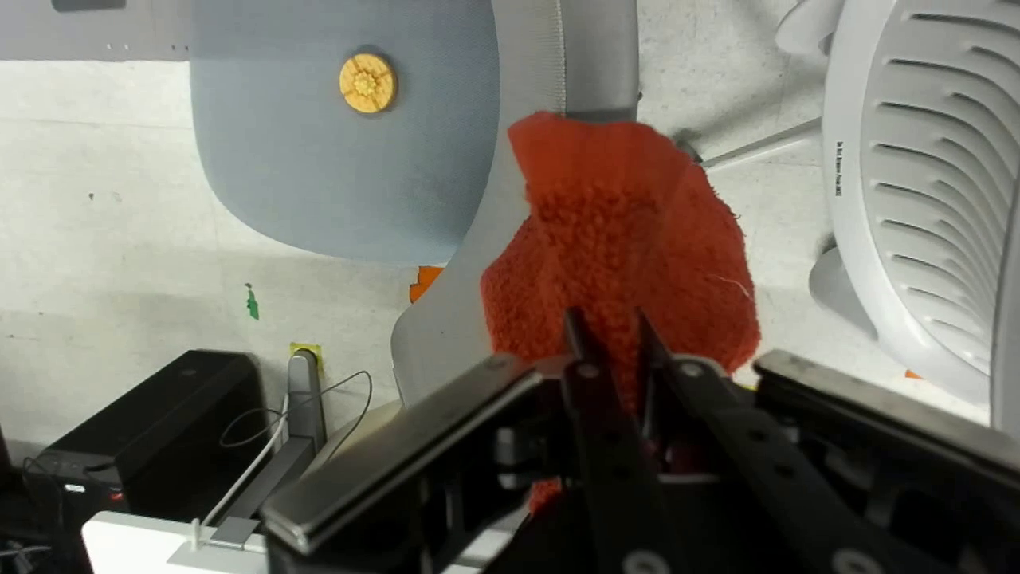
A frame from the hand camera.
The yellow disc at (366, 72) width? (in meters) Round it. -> Around 0.07 meters across.
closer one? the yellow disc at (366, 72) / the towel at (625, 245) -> The towel, I think.
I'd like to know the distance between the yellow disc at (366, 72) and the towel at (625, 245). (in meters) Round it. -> Just about 0.66 meters.
